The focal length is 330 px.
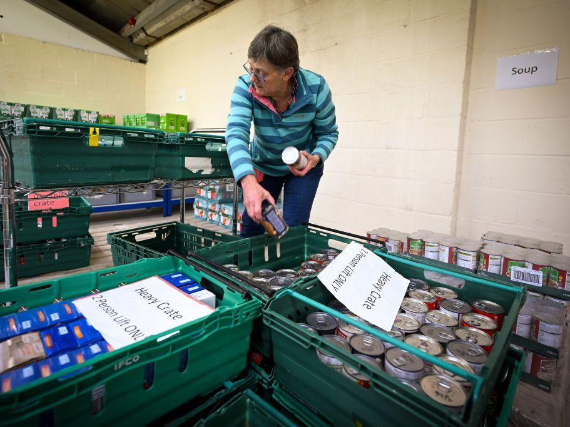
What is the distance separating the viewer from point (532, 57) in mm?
2072

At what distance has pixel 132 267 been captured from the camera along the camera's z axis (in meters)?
0.92

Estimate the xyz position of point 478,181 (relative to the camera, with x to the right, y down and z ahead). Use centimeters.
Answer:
(132, -22, 234)

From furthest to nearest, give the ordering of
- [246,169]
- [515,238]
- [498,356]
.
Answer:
1. [515,238]
2. [246,169]
3. [498,356]

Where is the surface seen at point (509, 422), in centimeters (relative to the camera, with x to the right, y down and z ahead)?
(73, 68, 111)

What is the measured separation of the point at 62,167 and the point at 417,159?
2.22 metres

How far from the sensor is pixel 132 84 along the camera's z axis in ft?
18.2

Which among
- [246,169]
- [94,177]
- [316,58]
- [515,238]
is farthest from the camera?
[316,58]

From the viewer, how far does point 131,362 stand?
543mm

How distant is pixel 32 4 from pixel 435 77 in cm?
531

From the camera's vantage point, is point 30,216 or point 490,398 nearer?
point 490,398

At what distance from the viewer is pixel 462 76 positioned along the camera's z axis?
2241 millimetres

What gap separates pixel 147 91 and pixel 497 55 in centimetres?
523

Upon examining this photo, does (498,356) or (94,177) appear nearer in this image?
(498,356)

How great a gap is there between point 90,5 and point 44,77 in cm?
127

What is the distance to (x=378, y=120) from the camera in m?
2.69

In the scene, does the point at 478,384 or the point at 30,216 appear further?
the point at 30,216

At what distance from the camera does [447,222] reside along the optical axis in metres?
2.41

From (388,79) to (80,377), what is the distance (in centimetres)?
270

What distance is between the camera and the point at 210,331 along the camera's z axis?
661 mm

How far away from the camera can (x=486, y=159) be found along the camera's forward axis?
7.53 ft

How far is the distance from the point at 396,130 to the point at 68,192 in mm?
2208

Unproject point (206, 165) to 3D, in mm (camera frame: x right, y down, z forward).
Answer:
(-456, -274, 1907)
